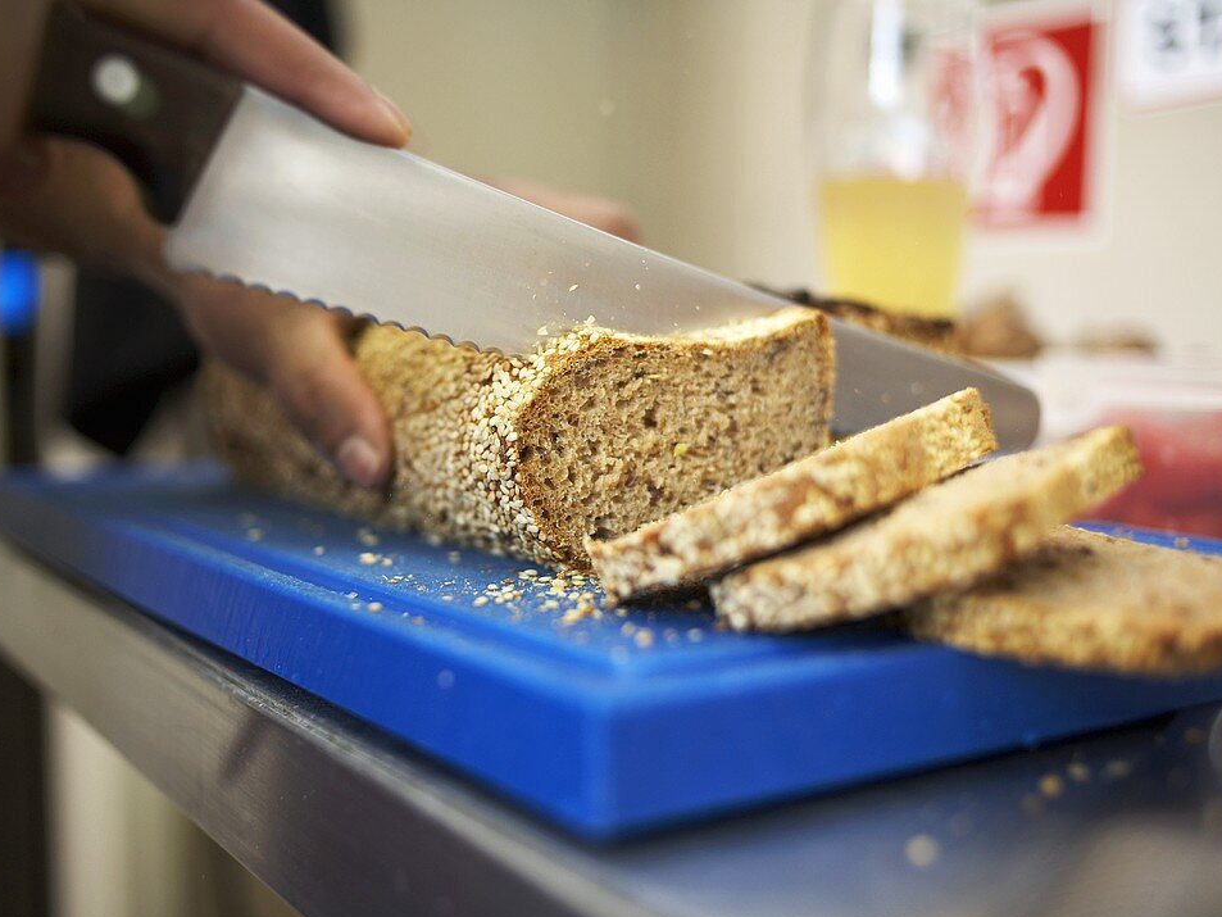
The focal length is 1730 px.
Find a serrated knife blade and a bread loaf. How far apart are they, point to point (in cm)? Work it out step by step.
Serrated knife blade: pixel (491, 264), depth ≈ 46.3 cm
Bread loaf: pixel (554, 431), depth ≈ 46.2 cm
Offset across the image ≈ 4.8 cm
Depth offset = 46.3 - 46.2 = 0.1 cm
Distance = sqrt(offset across the image^2 + depth offset^2) = sqrt(4.8^2 + 0.1^2) = 4.8 cm
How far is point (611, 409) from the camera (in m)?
0.465
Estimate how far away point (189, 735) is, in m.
0.429
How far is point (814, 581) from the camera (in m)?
0.369
